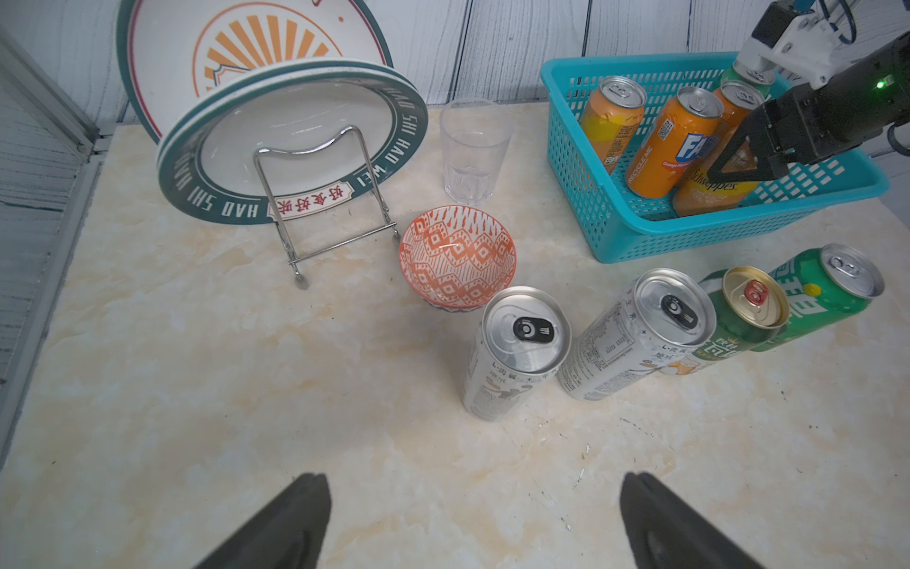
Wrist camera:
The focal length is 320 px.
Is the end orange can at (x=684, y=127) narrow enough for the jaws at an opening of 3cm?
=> no
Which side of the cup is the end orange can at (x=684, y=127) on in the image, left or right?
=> right
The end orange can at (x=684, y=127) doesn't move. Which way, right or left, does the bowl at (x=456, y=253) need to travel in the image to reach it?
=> right
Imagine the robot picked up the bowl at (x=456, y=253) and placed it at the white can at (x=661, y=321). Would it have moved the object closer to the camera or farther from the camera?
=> closer
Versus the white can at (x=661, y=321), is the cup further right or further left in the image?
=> left
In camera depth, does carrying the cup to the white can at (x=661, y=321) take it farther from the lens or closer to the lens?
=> closer
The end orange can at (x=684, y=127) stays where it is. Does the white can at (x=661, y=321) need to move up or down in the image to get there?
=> up
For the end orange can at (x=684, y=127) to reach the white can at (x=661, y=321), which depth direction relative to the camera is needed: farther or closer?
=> closer
